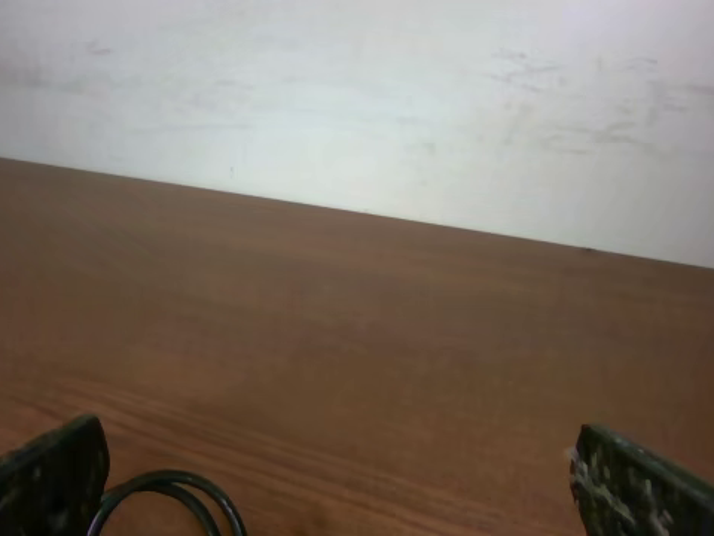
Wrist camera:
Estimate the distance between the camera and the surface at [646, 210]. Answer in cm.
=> 56.3
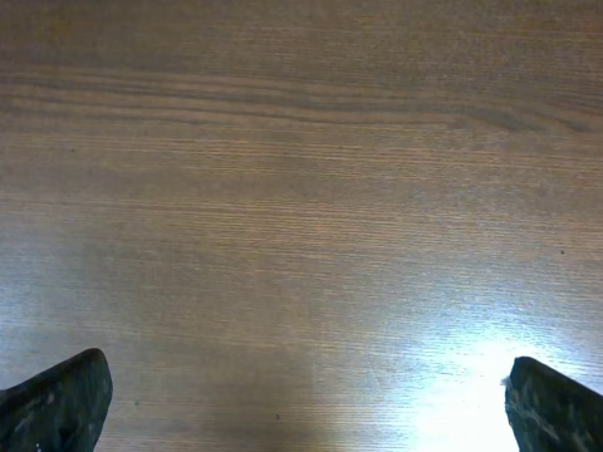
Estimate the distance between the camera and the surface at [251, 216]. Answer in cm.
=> 32.2
